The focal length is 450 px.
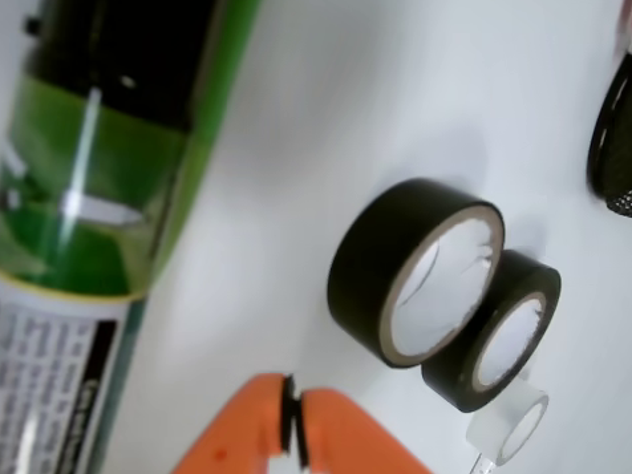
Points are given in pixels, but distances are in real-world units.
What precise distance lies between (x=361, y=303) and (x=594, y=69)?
0.379 ft

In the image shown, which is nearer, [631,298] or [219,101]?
[219,101]

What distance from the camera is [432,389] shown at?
167 mm

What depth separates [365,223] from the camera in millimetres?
104

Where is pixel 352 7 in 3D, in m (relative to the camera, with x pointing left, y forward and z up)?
(-0.007, 0.084, 0.040)

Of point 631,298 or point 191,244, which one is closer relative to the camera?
point 191,244

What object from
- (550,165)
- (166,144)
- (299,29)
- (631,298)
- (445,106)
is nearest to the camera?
(166,144)

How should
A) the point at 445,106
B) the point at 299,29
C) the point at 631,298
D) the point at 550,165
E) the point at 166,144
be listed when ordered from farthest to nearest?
the point at 631,298 > the point at 550,165 > the point at 445,106 > the point at 299,29 > the point at 166,144

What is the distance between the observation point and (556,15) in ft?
0.408

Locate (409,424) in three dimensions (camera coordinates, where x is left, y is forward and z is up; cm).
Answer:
(-3.7, 17.2, -7.4)

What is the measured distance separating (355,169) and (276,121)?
2.3 centimetres

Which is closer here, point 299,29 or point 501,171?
point 299,29

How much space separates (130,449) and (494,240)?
0.098 meters

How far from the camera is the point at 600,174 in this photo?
0.570ft

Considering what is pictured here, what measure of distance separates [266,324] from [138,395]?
0.096 feet

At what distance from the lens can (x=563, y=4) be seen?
0.124 m

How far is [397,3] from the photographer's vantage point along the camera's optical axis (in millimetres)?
90

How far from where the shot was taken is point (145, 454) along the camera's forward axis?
94 millimetres

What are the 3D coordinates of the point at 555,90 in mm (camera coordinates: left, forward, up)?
(-72, 140, 44)

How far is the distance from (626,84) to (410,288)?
4.22 inches

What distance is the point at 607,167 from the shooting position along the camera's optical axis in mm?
171

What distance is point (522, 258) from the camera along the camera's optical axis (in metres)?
0.158

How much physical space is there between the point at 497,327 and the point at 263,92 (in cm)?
11.2
